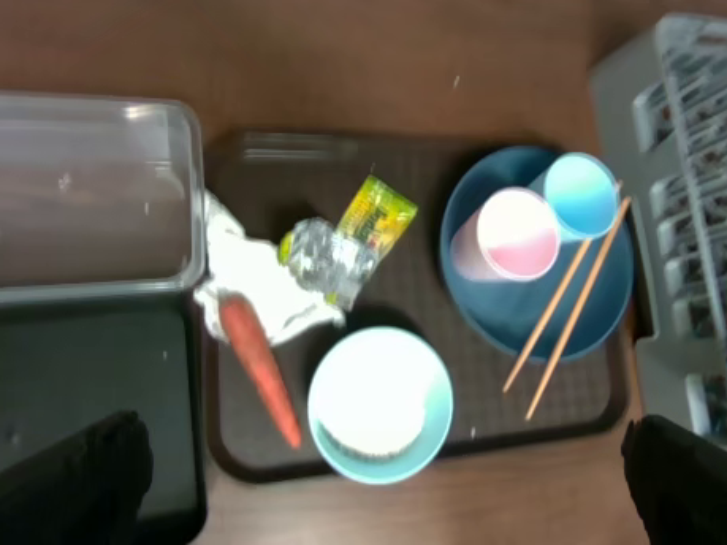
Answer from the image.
left/right shift for the orange carrot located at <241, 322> = Left 11.7 cm
the dark brown tray located at <285, 178> side relative to gripper (left/right) = Left
sideways offset of the white tissue from fingertips = Left 11.7 cm
the orange carrot forward distance from tips along the gripper's pointing direction = 27.6 cm
the white tissue camera range = 43.2 cm
